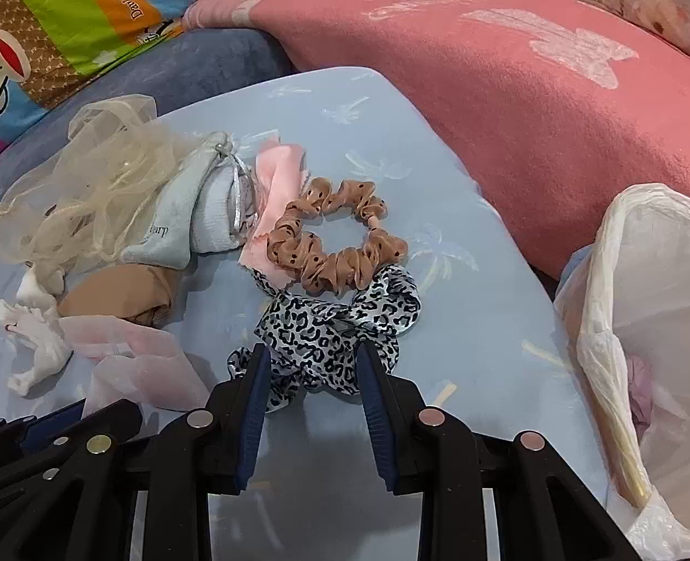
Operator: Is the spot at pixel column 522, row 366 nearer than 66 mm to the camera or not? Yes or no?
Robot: No.
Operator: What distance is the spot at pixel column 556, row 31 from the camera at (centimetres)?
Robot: Approx. 30.1 cm.
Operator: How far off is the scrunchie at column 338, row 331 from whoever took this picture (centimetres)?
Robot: Approx. 14.2 cm.
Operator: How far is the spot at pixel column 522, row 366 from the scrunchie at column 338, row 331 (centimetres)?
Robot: Approx. 9.1 cm.
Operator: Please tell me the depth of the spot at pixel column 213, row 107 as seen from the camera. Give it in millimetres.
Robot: Approx. 324 mm.
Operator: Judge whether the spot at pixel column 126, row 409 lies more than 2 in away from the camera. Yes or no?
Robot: Yes.
